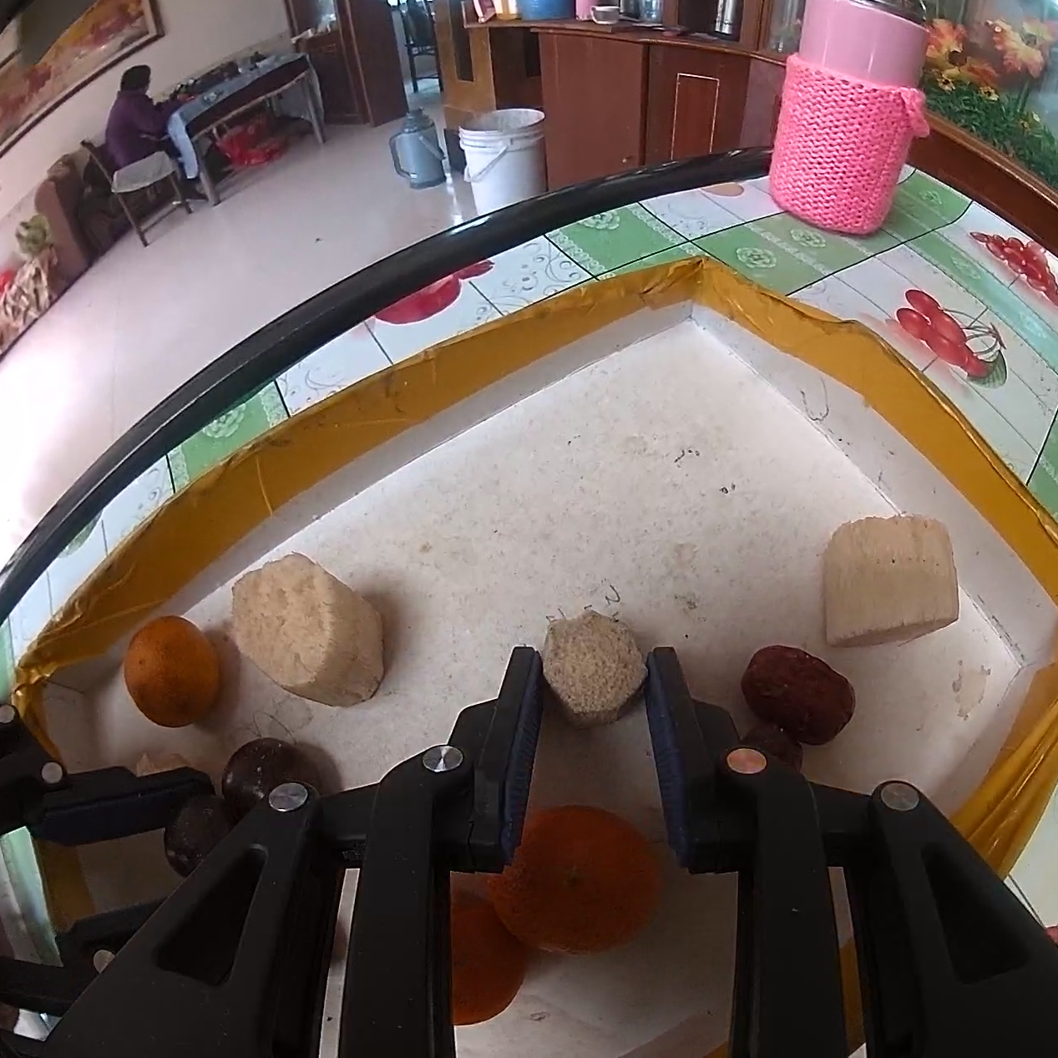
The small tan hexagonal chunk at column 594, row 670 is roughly 0.9 inches across.
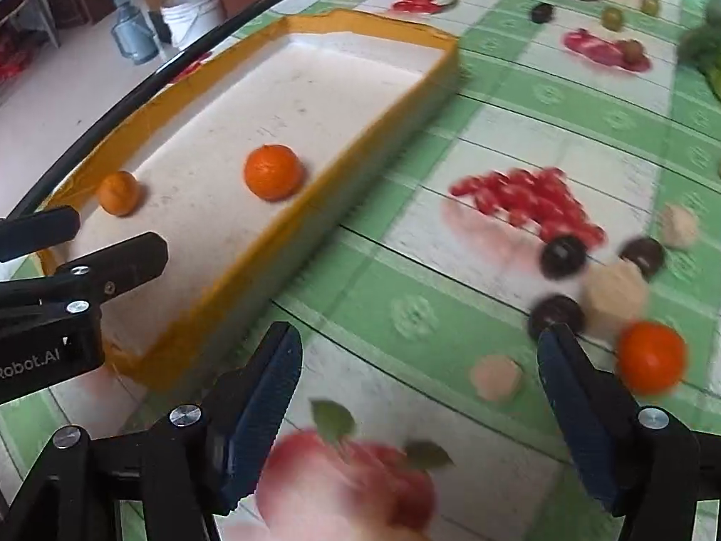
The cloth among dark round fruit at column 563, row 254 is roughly 1.0 inches across.
